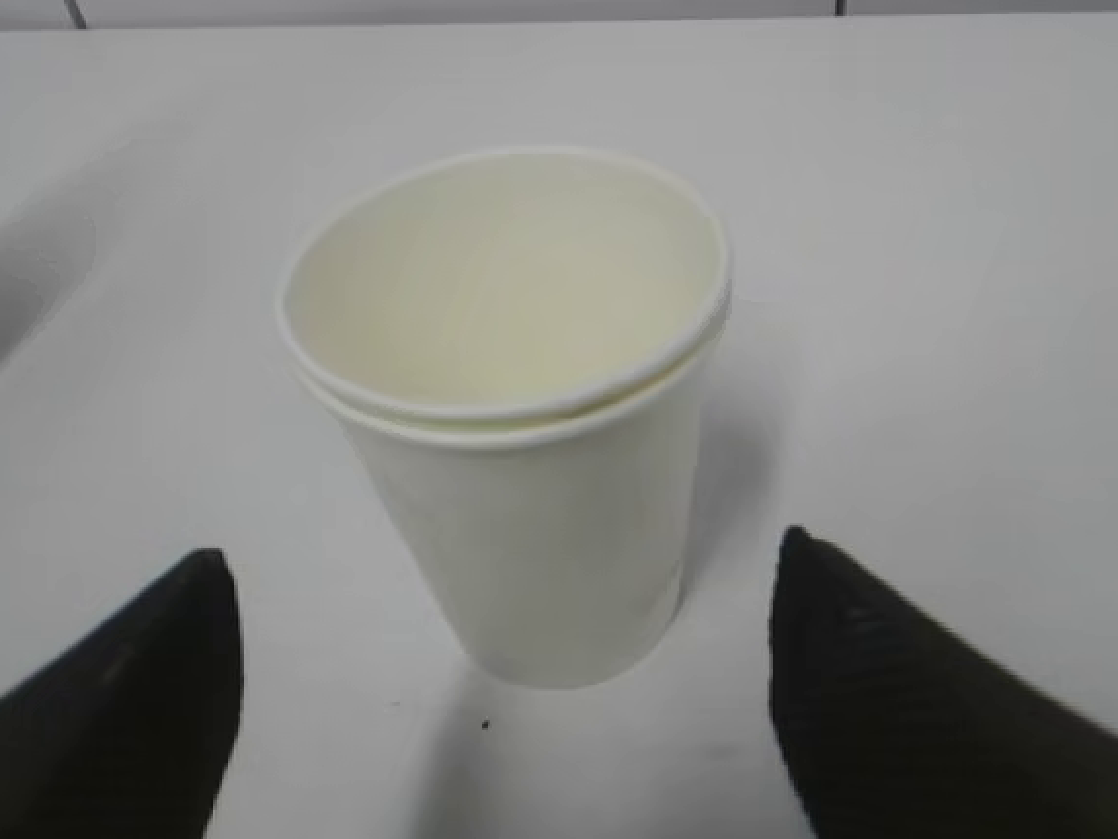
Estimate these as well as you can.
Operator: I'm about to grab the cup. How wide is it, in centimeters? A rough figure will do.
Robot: 7
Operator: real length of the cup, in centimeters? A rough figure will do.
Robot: 9
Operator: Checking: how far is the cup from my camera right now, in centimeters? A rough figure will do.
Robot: 13
